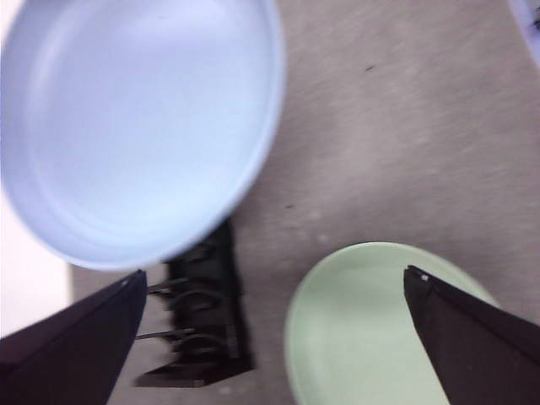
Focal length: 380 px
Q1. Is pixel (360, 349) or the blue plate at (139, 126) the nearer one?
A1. The blue plate at (139, 126).

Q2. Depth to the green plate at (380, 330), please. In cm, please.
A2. Roughly 34 cm from the viewpoint.

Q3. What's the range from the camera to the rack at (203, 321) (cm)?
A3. Roughly 45 cm from the viewpoint.

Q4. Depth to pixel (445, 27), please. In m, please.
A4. 0.33 m.

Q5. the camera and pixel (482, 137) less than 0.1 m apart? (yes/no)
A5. No.

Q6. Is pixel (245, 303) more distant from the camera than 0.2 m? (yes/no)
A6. Yes.

